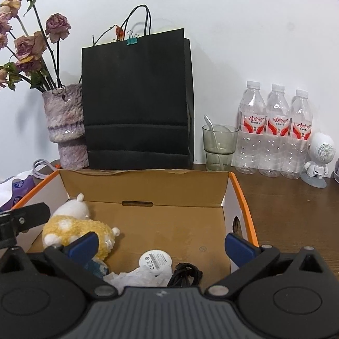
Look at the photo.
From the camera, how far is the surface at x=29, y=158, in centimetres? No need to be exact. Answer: 69 cm.
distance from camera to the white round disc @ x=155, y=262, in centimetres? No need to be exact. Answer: 22 cm.
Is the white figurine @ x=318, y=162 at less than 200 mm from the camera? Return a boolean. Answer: False
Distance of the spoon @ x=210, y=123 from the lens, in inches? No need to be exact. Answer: 19 in.
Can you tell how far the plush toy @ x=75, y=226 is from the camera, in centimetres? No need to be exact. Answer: 22 cm.
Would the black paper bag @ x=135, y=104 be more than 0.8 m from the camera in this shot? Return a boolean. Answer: False
